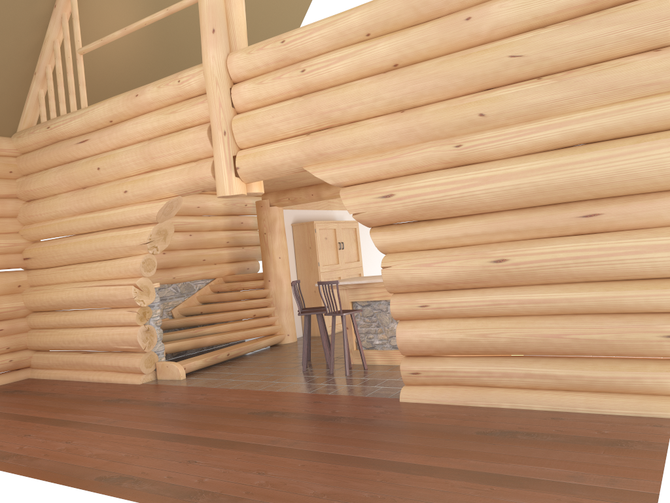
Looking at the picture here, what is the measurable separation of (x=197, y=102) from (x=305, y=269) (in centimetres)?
504

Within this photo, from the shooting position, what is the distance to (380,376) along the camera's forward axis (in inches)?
304

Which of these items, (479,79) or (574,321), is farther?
(479,79)

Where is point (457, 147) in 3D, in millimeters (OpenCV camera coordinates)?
(1268, -1072, 5997)

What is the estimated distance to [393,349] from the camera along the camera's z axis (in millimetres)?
8463

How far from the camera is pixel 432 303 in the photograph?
20.4ft

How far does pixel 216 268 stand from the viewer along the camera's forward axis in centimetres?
1208

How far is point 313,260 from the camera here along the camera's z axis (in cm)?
1214

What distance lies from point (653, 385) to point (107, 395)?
691 centimetres

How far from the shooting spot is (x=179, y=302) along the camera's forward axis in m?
11.3

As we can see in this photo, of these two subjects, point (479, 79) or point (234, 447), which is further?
point (479, 79)

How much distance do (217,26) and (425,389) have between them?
532 centimetres

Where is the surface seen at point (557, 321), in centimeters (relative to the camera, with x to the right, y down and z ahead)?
(212, 67, 555)

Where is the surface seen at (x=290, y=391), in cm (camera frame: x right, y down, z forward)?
(-57, 178, 737)

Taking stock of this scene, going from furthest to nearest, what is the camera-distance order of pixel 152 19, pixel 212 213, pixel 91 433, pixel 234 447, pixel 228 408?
pixel 212 213 → pixel 152 19 → pixel 228 408 → pixel 91 433 → pixel 234 447

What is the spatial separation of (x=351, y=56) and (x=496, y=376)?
388cm

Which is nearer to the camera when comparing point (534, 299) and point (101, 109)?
point (534, 299)

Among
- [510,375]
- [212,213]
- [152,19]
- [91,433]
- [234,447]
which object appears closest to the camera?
[234,447]

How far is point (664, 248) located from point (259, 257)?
946 centimetres

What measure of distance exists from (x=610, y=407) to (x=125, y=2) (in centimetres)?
1029

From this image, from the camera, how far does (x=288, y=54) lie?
7.17 metres

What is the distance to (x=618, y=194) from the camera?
208 inches

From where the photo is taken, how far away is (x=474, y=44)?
6002mm
